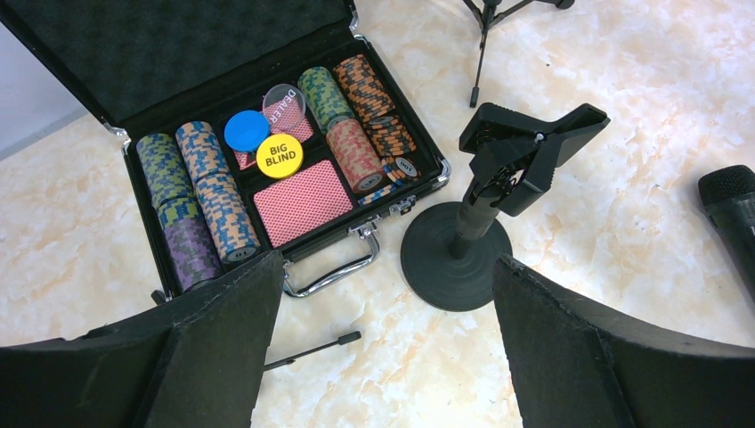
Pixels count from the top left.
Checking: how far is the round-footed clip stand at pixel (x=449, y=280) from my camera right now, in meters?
0.37 meters
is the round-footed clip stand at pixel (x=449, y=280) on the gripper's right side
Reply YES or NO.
YES
